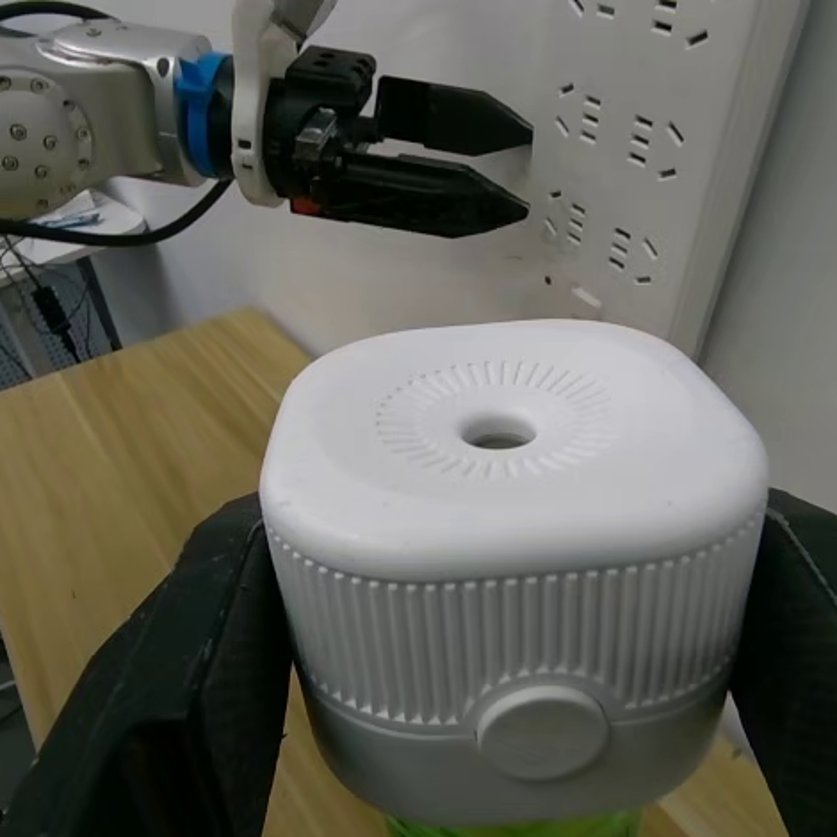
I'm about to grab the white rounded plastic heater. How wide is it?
4.8 centimeters.
